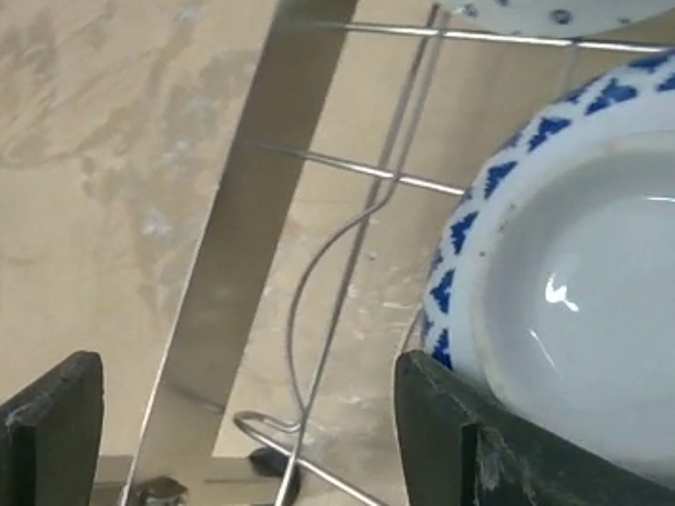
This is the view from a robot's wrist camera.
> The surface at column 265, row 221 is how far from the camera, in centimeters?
21.8
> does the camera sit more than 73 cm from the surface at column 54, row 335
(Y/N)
N.
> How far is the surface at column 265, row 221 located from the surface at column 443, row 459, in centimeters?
11.8
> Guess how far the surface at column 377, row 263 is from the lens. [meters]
0.265
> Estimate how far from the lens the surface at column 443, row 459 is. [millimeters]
113
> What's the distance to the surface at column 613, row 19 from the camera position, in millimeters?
173
